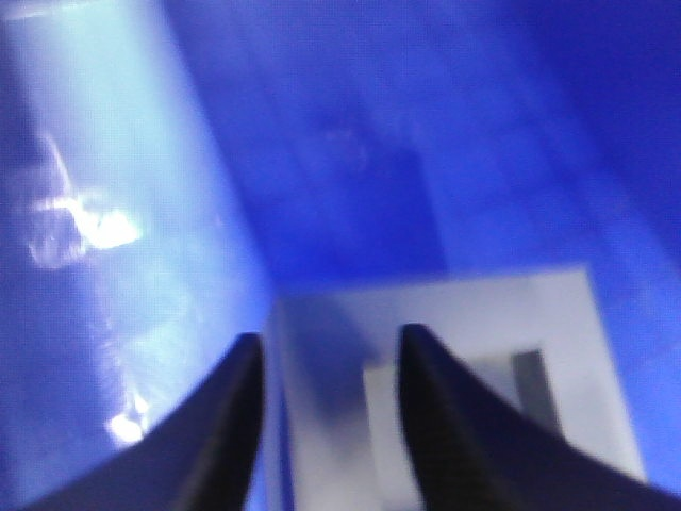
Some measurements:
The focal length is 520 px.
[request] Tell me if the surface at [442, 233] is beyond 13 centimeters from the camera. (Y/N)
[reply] Y.
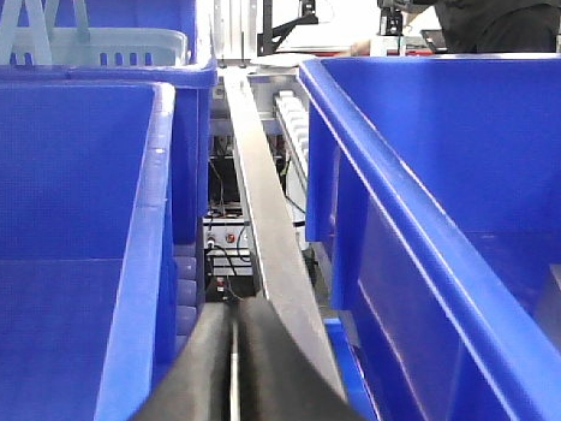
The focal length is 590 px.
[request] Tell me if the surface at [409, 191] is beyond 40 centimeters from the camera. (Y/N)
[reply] N.
